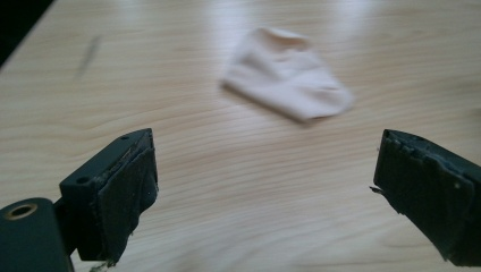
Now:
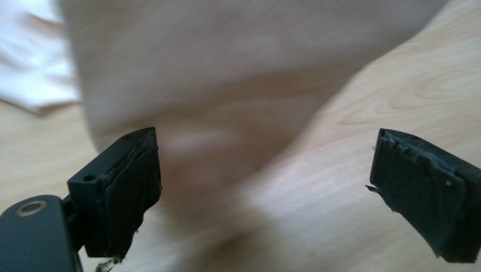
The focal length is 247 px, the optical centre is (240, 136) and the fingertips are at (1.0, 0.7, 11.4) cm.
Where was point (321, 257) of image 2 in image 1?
out of view
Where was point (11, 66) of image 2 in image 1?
[268, 76]
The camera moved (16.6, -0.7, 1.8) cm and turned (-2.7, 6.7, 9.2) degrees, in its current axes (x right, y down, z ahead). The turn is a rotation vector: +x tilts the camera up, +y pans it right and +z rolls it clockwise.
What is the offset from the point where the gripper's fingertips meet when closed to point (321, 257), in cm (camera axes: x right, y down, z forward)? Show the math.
In image 1: out of view, so can't triangulate
Estimated depth: about 12.0 cm
Right of the camera = (x - centre x) * depth / focal length = (321 - 240) * 12.0 / 247 = 3.9 cm
Down from the camera = (y - centre y) * depth / focal length = (257 - 136) * 12.0 / 247 = 5.9 cm
Offset = (right, down, depth) - fingertips = (3.9, 5.9, 12.0) - (1.0, 0.7, 11.4) = (2.9, 5.2, 0.6) cm
Between the fingers? no
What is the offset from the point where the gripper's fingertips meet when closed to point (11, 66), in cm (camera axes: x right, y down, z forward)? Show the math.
In image 1: (268, 76)
Lens distortion: small
Without the rotation = (268, 76) rotated by (2.7, -6.7, -9.2) degrees = (228, 62)
Shift in x = 228 - 11 = 217 px
Pixels from centre = 228 - 240 = -12 px
Depth = (focal length * move right - pixels from centre * move ahead) / shift = (247 * 16.6 - (-12) * 1.8) / 217 = (4100.2 - (-21.6)) / 217 = 4121.8 / 217 = 19.0 cm
Right of the camera: about -17.8 cm
Down from the camera: about -5.4 cm
Offset = (right, down, depth) - fingertips = (-17.8, -5.4, 19.0) - (1.0, 0.7, 11.4) = (-18.8, -6.1, 7.6) cm
Between the fingers? no
